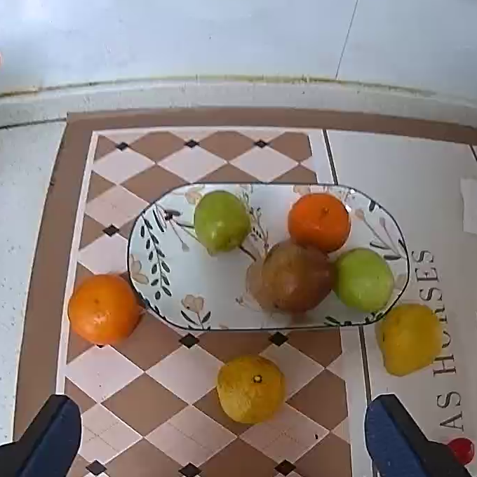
1. If a gradient fades the image to black at its top edge, which of the lemon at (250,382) or the orange at (316,221) would be dimmed more?
the orange
2. In top-left-origin pixel coordinates, is the y of the lemon minus the y of the orange at (316,221) negative or positive?
positive
3. If the orange at (316,221) gets towed away from the middle of the image, which side goes last, left or right?
left
4. In a per-half count of items, which half's total, right or left, does the orange at (316,221) not add to?
left
5. Which one is the better candidate to be covered up by placing the other over it, the lemon or the plate at (184,284)?
the lemon
6. Holding which one near the lens would let the robot see less of the scene, the plate at (184,284) or the lemon?
the plate
